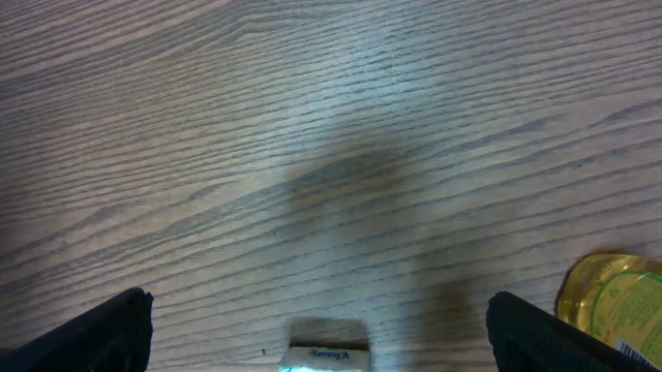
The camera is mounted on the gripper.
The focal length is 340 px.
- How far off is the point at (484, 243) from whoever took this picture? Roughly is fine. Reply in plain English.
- 19 cm, roughly.
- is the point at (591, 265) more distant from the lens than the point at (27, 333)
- No.
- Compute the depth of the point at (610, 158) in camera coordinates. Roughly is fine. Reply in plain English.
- 18 cm from the camera.
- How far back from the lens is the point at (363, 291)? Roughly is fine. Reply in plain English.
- The point at (363, 291) sits about 20 cm away.
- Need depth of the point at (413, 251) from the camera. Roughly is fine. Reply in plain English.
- That's 20 cm.
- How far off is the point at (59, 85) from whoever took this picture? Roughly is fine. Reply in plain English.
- 21 cm.
